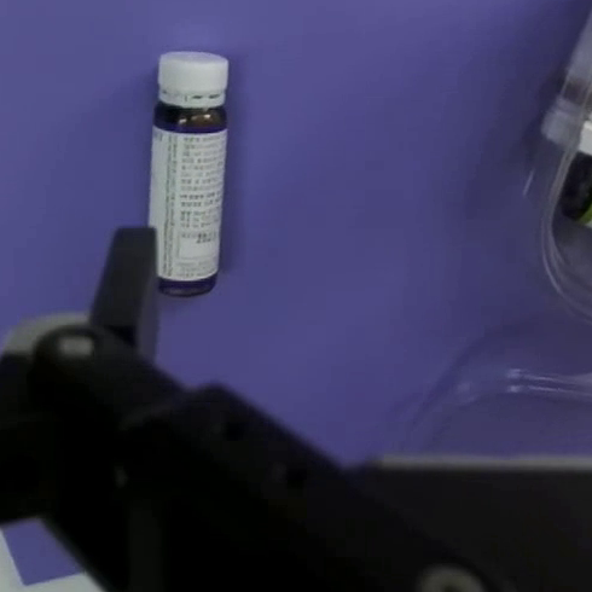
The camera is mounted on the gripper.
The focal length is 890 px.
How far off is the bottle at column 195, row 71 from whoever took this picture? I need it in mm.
274 mm
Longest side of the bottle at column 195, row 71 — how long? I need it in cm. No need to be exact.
8 cm
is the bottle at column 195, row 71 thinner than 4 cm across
Yes
